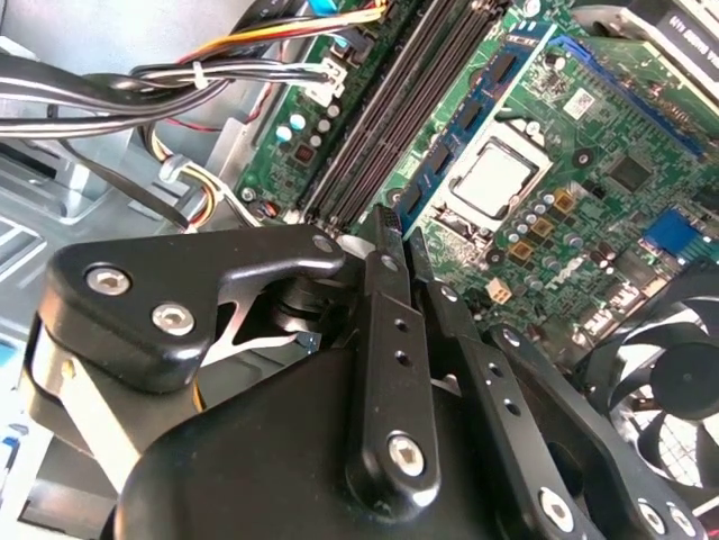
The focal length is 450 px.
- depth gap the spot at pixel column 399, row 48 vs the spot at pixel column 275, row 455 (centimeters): 14
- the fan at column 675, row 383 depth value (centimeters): 20
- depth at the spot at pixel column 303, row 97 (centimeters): 23
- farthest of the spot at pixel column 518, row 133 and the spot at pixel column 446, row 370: spot at pixel column 518, row 133
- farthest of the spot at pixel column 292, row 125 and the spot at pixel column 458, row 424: spot at pixel column 292, row 125
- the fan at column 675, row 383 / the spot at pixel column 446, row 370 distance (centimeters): 17
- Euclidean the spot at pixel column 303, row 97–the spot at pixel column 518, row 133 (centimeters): 11
